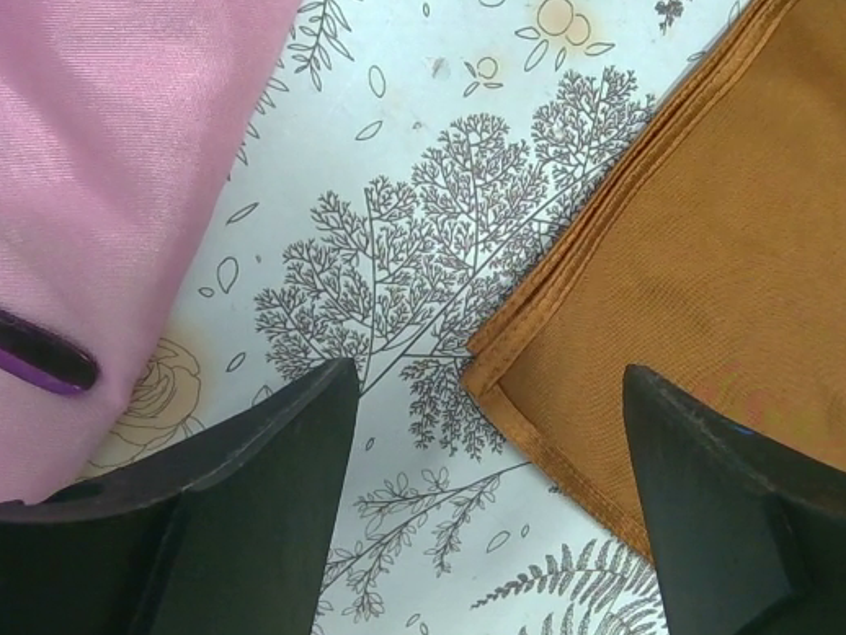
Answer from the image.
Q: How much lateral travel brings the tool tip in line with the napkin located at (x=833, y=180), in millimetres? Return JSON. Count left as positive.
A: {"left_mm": -115}
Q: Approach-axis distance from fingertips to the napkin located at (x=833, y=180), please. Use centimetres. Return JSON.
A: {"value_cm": 8.6}
